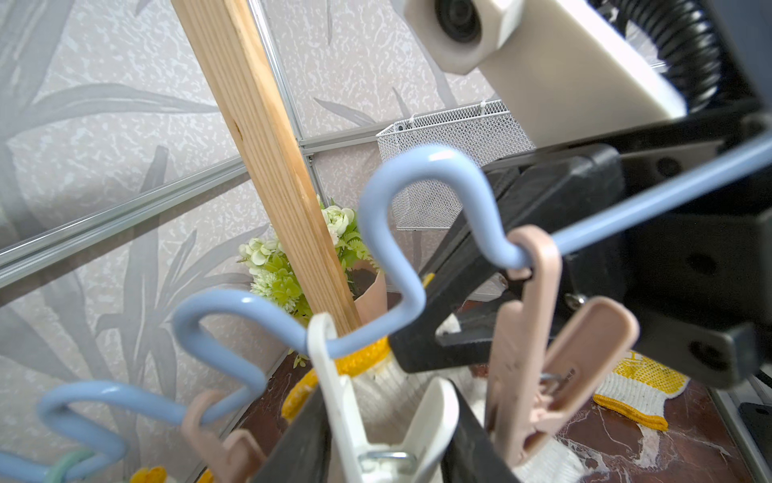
teleop check: sideways distance from claw to the white clip @ 416,453? Use inches.
=> Right 0.3 inches
Estimate the left/right move needed to align the gripper with the yellow cuff @ 371,358. Use inches.
=> Left 0.2 inches
Work out how far the yellow cuff @ 371,358 is from the camera's viewpoint. Use inches.
=> 3.5 inches
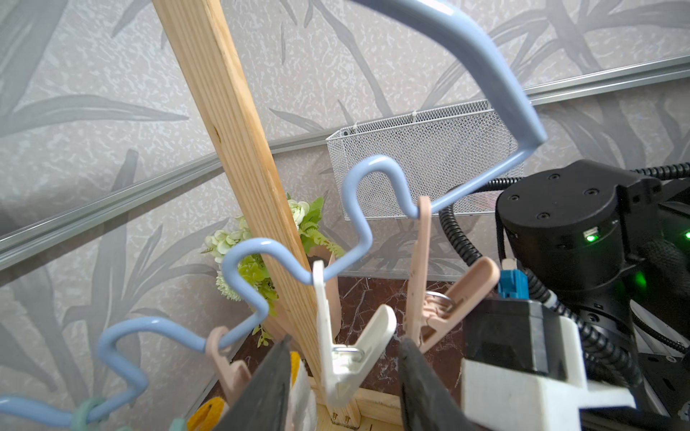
teleop check: sideways distance from claw to the beige clip @ 463,301? Use inches.
=> Right 2.2 inches
Work out how far the beige clip @ 463,301 is from the camera's viewpoint. Use inches.
=> 4.4 inches
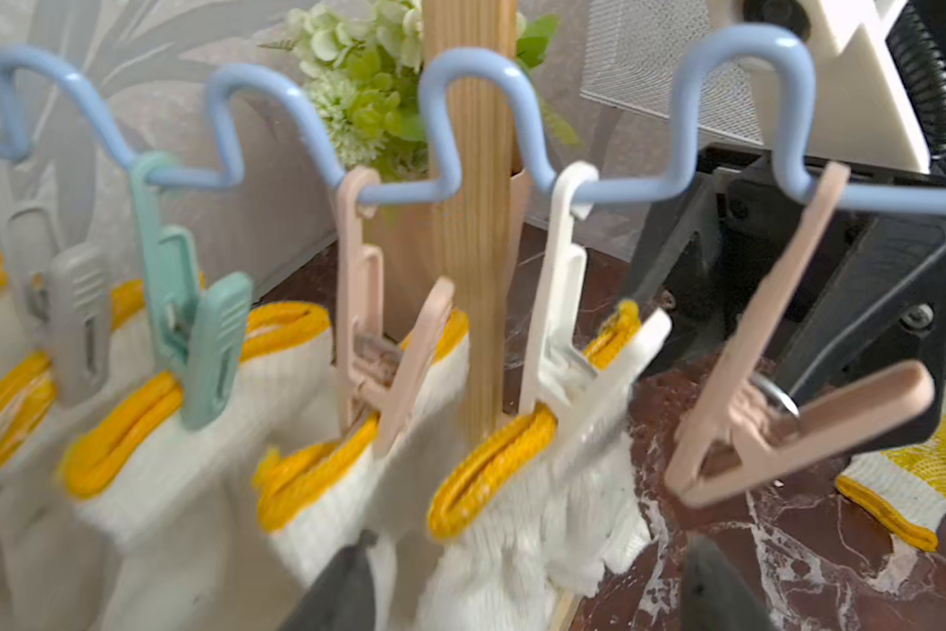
teleop check: sideways distance from claw to the beige clip @ 747,416? Use inches.
=> Right 2.1 inches
Work out how far the beige clip @ 747,416 is from the camera's viewpoint. Use inches.
=> 5.7 inches
